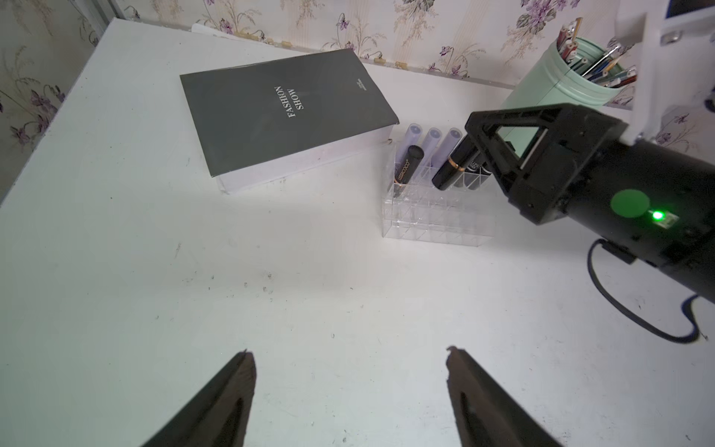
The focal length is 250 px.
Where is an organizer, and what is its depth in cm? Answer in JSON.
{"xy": [428, 215], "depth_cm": 36.9}
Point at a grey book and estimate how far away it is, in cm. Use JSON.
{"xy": [284, 115], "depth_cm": 34.5}
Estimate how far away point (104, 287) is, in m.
0.263
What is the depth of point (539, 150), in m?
0.166
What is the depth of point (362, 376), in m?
0.272
